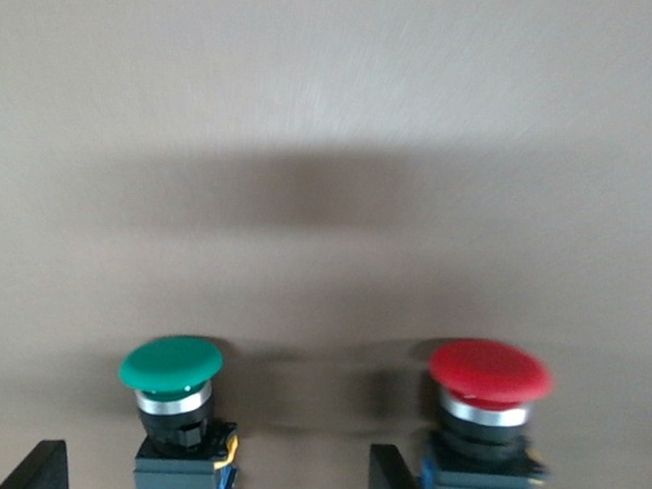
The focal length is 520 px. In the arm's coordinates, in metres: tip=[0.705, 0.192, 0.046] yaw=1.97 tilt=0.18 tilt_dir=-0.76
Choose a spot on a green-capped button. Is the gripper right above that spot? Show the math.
Green-capped button: pixel (175, 436)
Where the gripper would land: (251, 387)
Error right in the picture: about -0.025 m
Error up in the picture: about -0.009 m
Picture right, in the arm's axes = (cos(yaw), sin(yaw)) = (cos(1.97), sin(1.97)) = (-0.389, 0.921)
Picture up, in the arm's axes = (-sin(yaw), cos(yaw)) = (-0.921, -0.389)
Move = error right * picture right + error up * picture up = -0.025 * (-0.389, 0.921) + (-0.009) * (-0.921, -0.389) = (0.018, -0.020) m
New position = tip + move = (0.705, 0.192) + (0.018, -0.020) = (0.723, 0.172) m
Distance to move = sqrt(0.018^2 + (-0.020)^2) = 0.027 m
Lined up (within 0.02 m)? 0.027 >= 0.02, so no
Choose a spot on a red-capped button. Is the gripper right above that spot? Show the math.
Red-capped button: pixel (488, 402)
Where the gripper would land: (251, 387)
Error right in the picture: about 0.086 m
Error up in the picture: about 0.010 m, ignoring height (the point only appears below the landing spot because of the viewpoint)
Picture right, in the arm's axes = (cos(yaw), sin(yaw)) = (cos(1.97), sin(1.97)) = (-0.389, 0.921)
Picture up, in the arm's axes = (-sin(yaw), cos(yaw)) = (-0.921, -0.389)
Move = error right * picture right + error up * picture up = 0.086 * (-0.389, 0.921) + 0.010 * (-0.921, -0.389) = (-0.043, 0.075) m
New position = tip + move = (0.705, 0.192) + (-0.043, 0.075) = (0.662, 0.267) m
Distance to move = sqrt((-0.043)^2 + 0.075^2) = 0.086 m
Lined up (within 0.02 m)? 0.086 >= 0.02, so no
